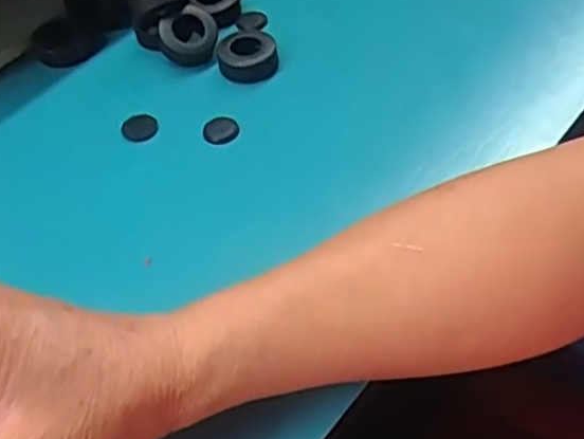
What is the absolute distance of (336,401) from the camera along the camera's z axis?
31.2 cm

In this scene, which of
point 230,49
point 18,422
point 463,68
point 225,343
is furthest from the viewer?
point 463,68

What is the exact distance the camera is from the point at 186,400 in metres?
0.266

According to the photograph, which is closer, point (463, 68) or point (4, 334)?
point (4, 334)

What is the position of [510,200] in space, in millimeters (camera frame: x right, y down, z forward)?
(86, -8, 289)

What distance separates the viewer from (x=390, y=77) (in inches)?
27.12

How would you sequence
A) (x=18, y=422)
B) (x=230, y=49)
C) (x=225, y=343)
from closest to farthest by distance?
(x=18, y=422), (x=225, y=343), (x=230, y=49)

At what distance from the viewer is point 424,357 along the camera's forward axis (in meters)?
0.296

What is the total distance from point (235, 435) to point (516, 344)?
0.123 m

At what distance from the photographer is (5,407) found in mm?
243

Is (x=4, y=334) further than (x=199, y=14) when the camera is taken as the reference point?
No

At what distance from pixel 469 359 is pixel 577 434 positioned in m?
0.314

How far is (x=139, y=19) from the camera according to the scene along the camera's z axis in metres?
0.508

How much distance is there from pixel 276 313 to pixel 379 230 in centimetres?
5.6

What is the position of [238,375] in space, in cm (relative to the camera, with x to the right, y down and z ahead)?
(-1.9, 5.7, 27.3)

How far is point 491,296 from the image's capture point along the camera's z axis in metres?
0.286

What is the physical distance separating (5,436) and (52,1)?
0.402 metres

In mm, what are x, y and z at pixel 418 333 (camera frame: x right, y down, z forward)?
(49, 44, 288)

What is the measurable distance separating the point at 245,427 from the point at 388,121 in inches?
18.38

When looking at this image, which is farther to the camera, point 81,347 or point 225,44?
point 225,44

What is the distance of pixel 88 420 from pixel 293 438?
9.9cm

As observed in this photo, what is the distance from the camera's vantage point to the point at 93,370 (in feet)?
0.821

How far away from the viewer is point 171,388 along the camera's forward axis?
10.34 inches
